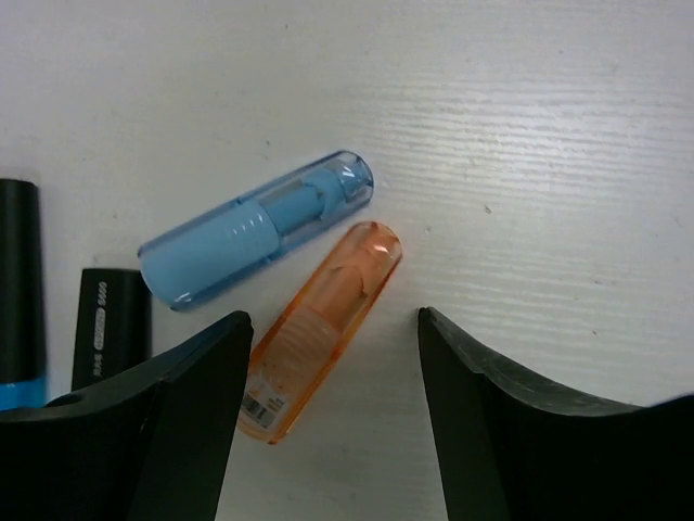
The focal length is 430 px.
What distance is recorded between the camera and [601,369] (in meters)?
0.146

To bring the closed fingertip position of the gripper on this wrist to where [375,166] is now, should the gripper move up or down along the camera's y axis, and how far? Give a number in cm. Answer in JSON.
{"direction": "up", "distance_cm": 5.3}

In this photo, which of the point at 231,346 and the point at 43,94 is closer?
the point at 231,346

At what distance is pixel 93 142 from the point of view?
15.6 centimetres

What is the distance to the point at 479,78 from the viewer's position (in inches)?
5.66

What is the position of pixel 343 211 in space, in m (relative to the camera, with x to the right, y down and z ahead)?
(-0.002, -0.018, 0.146)

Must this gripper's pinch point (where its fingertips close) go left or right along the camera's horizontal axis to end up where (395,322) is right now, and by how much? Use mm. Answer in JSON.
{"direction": "right", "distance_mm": 21}

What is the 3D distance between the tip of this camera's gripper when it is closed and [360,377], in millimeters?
24

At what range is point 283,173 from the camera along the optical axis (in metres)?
0.151

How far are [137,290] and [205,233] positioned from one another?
35 millimetres

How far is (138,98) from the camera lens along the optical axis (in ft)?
0.504

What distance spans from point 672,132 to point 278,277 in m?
0.141

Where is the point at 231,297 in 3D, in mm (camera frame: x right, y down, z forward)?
(-43, 12, 155)

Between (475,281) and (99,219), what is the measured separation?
0.454 ft

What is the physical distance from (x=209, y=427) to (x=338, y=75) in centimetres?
11.7

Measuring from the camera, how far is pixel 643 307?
14.4cm

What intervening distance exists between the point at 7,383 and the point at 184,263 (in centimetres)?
8.0

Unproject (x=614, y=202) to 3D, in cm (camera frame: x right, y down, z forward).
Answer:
(8.9, -2.1, 14.3)

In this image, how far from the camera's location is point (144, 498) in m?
0.072

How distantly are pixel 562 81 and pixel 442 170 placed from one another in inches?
1.92

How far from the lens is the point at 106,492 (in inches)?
2.48

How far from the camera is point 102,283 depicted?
0.148 m

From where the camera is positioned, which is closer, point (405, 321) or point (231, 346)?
point (231, 346)

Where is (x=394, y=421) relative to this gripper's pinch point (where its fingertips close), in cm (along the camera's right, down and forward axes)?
(2.1, 3.7, 0.4)
